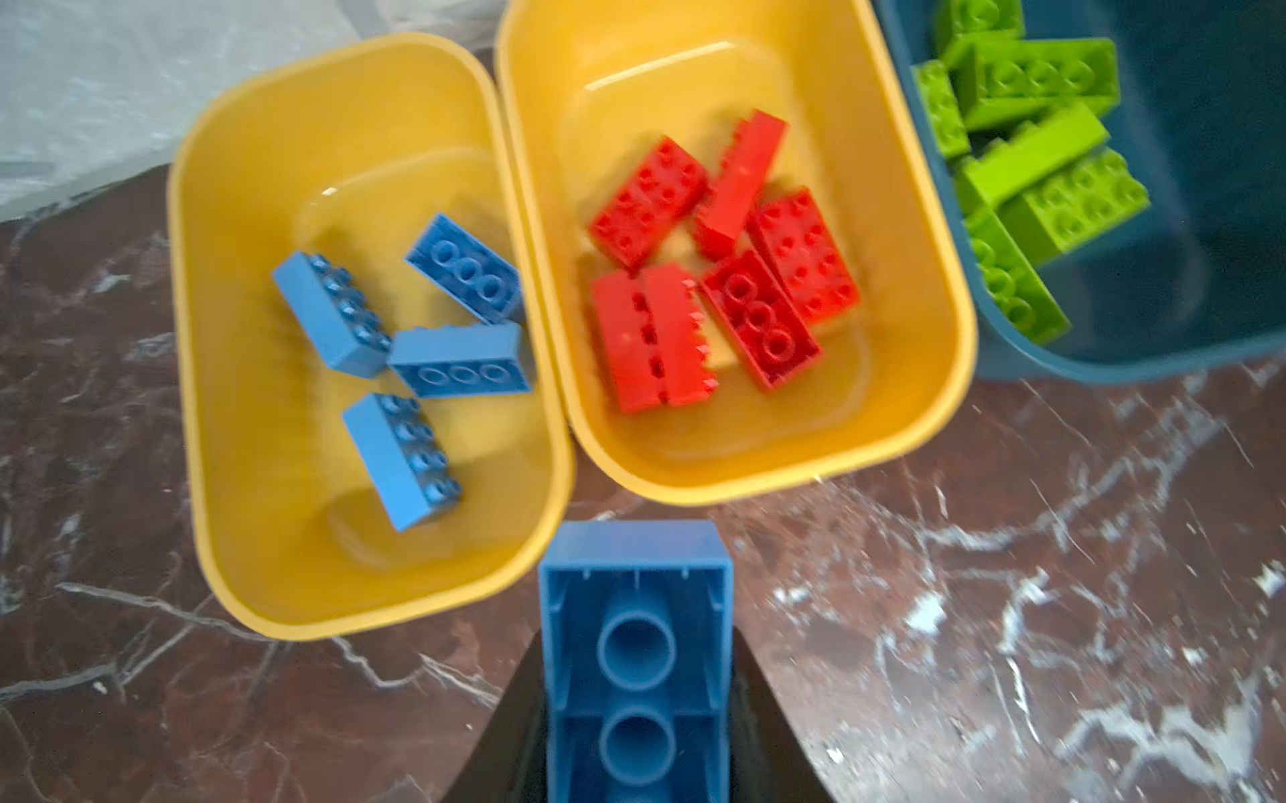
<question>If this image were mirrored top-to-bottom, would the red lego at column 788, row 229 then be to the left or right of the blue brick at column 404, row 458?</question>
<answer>Right.</answer>
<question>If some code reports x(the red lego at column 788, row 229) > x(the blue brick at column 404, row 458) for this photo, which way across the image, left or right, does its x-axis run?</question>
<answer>Right.</answer>
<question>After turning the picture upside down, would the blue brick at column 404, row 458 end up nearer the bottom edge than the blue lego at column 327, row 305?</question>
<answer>No.</answer>
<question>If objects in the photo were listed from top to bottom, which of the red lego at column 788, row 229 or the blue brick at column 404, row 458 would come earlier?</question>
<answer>The red lego.</answer>
